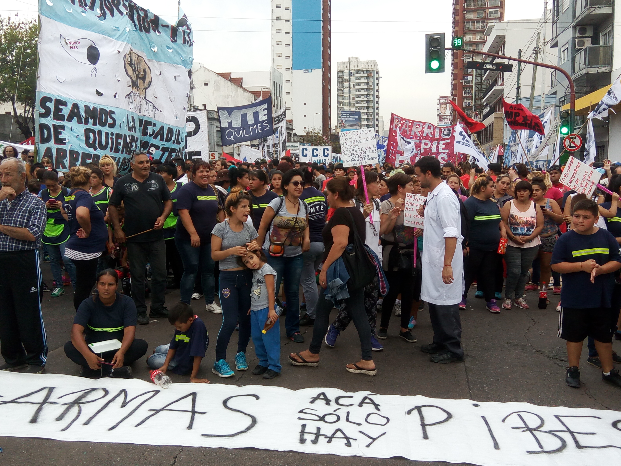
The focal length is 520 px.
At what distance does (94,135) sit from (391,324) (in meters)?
5.11

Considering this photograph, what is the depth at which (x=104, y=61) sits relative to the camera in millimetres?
8079

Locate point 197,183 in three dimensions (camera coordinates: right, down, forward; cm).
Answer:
(-148, -64, 685)

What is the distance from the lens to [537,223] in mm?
7336

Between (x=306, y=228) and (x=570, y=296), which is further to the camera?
(x=306, y=228)

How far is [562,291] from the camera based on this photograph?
4.80 metres

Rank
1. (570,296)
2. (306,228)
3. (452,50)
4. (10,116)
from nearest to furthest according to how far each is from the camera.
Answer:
(570,296), (306,228), (452,50), (10,116)

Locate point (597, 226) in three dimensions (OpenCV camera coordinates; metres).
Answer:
(2.71, -0.06, 4.97)

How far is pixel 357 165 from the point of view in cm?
809

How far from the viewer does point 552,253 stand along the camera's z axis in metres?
6.66

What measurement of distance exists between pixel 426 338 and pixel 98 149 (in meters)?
5.51

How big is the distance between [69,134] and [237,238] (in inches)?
154

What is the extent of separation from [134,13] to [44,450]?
25.3 ft

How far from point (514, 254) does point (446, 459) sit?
454 centimetres

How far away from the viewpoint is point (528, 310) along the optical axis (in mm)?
7346

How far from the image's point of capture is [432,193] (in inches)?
210

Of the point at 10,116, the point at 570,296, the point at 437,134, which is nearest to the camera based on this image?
the point at 570,296

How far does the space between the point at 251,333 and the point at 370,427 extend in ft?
5.52

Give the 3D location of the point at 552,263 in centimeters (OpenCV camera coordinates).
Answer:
(224, 28, 488)

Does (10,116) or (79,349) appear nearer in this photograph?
(79,349)

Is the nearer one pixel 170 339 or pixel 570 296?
pixel 570 296

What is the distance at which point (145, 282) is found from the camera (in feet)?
23.1

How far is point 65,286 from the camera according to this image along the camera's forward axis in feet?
28.0
